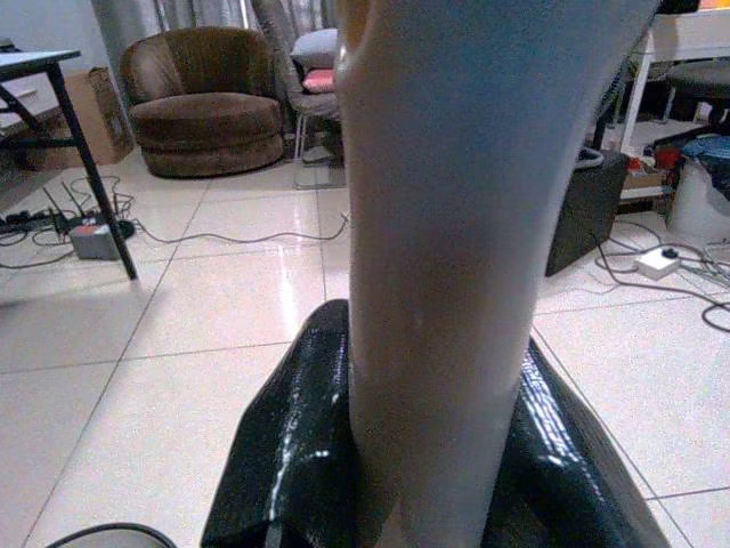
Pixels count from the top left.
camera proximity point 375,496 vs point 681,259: Point 375,496
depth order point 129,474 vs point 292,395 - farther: Point 129,474
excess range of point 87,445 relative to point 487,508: 0.86 m
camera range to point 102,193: 1.29 m
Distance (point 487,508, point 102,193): 1.46 m
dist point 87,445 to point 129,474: 0.13 m
